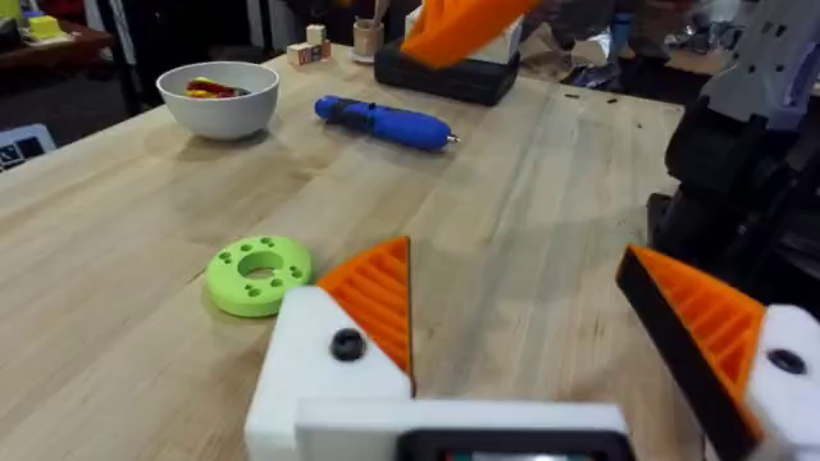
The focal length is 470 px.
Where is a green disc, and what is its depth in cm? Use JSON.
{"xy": [260, 266], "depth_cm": 41.9}
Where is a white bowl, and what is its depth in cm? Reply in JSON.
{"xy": [221, 119], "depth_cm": 57.4}
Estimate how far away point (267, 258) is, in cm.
41.6
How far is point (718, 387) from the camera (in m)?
0.141
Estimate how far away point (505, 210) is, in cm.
53.0
